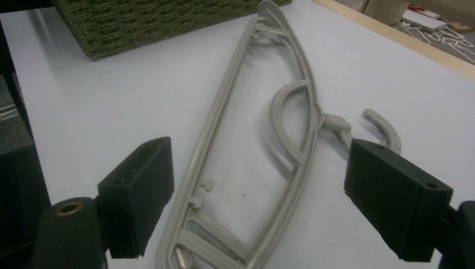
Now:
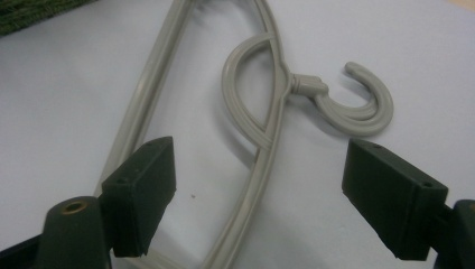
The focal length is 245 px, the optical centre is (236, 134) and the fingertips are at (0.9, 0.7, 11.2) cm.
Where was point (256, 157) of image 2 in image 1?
[294, 172]
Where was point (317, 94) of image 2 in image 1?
[342, 130]
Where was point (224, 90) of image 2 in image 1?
[273, 118]
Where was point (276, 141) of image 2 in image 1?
[311, 161]
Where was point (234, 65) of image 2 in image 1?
[281, 99]
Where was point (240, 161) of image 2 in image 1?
[280, 175]
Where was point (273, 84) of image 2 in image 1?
[309, 119]
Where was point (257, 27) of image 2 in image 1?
[295, 74]
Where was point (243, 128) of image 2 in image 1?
[286, 147]
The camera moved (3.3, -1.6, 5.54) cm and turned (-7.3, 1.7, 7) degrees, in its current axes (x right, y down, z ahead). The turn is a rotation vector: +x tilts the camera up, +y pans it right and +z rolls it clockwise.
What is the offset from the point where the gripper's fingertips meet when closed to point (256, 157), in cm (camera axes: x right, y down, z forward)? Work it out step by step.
In image 1: (294, 172)
Lens distortion: small
Corrected for the turn = (294, 172) rotated by (7.3, -1.7, -7) degrees = (288, 134)
Shift in x = 288 − 256 = 32 px
Pixels from centre = 288 − 236 = 52 px
Depth = (focal length × move right − pixels from centre × move ahead) ÷ shift = (245 × 3.3 − 52 × 5.54) ÷ 32 = (808.5 − 288.08) ÷ 32 = 520.42 ÷ 32 = 16.3 cm
Right of the camera = (x − centre x) × depth ÷ focal length = (256 − 236) × 16.3 ÷ 245 = 1.3 cm
Down from the camera = (y − centre y) × depth ÷ focal length = (157 − 134) × 16.3 ÷ 245 = 1.5 cm
Offset = (right, down, depth) − fingertips = (1.3, 1.5, 16.3) − (0.9, 0.7, 11.2) = (0.4, 0.8, 5.1) cm
Is that point where the fingertips would close? no
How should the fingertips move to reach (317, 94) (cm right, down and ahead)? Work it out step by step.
In image 1: (342, 130)
Lens distortion: small
Corrected for the turn = (342, 130) rotated by (7.3, -1.7, -7) degrees = (332, 86)
Shift in x = 332 − 317 = 15 px
Pixels from centre = 332 − 236 = 96 px
Depth = (focal length × move right − pixels from centre × move ahead) ÷ shift = (245 × 3.3 − 96 × 5.54) ÷ 15 = (808.5 − 531.84) ÷ 15 = 276.66 ÷ 15 = 18.4 cm
Right of the camera = (x − centre x) × depth ÷ focal length = (317 − 236) × 18.4 ÷ 245 = 6.1 cm
Down from the camera = (y − centre y) × depth ÷ focal length = (94 − 134) × 18.4 ÷ 245 = -3.0 cm
Offset = (right, down, depth) − fingertips = (6.1, -3.0, 18.4) − (0.9, 0.7, 11.2) = (5.2, -3.7, 7.2) cm
Is that point where the fingertips would close? no
